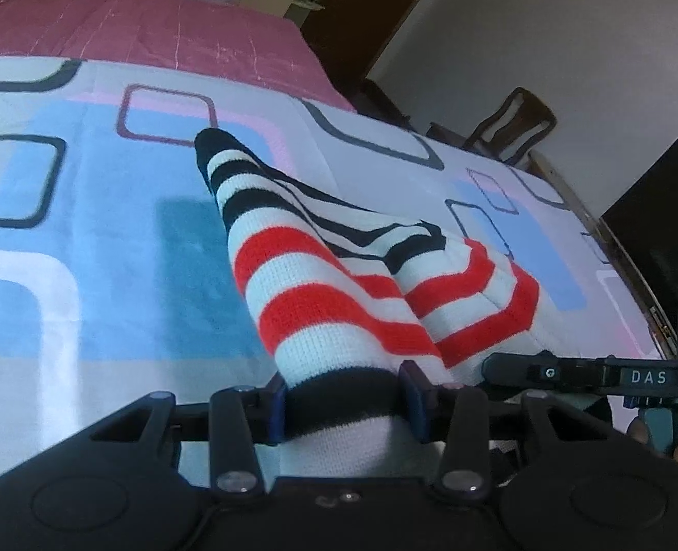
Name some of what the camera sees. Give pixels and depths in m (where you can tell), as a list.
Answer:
- dark chair (509, 124): 2.218 m
- patterned bed sheet (77, 220): 0.223 m
- small knitted garment (319, 287)
- pink bedspread (154, 29): 0.985 m

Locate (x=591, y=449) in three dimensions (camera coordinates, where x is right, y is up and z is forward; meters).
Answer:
(0.051, -0.035, 0.059)

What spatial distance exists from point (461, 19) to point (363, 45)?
92.5 centimetres

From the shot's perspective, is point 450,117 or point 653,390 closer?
point 653,390

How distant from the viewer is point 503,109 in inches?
88.44

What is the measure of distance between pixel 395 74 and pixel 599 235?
93.10 inches

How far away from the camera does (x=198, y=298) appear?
0.241 meters

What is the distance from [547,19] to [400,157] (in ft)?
8.123

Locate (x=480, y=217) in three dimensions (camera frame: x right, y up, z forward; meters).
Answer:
(0.218, 0.091, 0.560)

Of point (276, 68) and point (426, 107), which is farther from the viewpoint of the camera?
point (426, 107)

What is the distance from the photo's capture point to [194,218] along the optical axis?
0.280 meters

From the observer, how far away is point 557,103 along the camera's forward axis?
1952 mm

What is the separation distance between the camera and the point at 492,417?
8.9 centimetres

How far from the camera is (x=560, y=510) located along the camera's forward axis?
0.046 metres

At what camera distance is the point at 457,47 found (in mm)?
2546

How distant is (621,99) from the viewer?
5.224ft

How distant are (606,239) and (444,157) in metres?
1.450

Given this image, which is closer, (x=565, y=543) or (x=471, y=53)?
(x=565, y=543)
